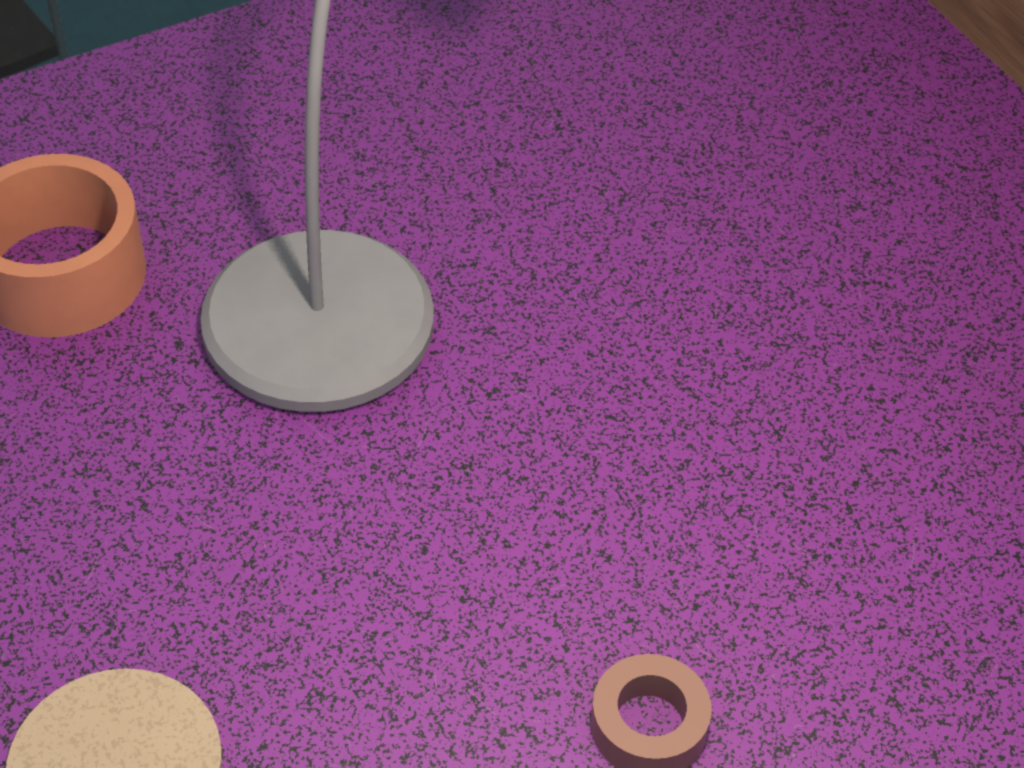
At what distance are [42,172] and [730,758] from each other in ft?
1.630

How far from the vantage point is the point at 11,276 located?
3.149 ft

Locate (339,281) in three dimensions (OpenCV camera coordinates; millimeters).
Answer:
(-95, -56, 1003)

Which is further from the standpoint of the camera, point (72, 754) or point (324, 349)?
point (324, 349)

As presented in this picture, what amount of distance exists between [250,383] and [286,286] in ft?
0.225

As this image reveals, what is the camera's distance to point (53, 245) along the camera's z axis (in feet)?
3.411

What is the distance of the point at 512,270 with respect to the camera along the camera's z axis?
3.400ft

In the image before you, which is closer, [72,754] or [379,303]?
[72,754]

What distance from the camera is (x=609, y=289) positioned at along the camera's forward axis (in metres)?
1.029

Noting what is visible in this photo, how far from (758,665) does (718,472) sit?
11.6cm

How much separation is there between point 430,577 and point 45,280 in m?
0.262

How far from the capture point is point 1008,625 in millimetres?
892

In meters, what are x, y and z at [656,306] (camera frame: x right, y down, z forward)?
(0.081, -0.043, 1.021)

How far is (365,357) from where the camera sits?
968mm

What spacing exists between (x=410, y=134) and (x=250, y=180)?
102mm

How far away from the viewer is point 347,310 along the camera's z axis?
38.95 inches

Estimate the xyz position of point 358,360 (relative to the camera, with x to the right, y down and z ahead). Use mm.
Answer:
(-82, -12, 967)

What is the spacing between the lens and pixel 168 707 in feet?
2.777

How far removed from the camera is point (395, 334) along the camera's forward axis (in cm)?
97.9

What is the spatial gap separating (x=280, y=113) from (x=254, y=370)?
0.729ft
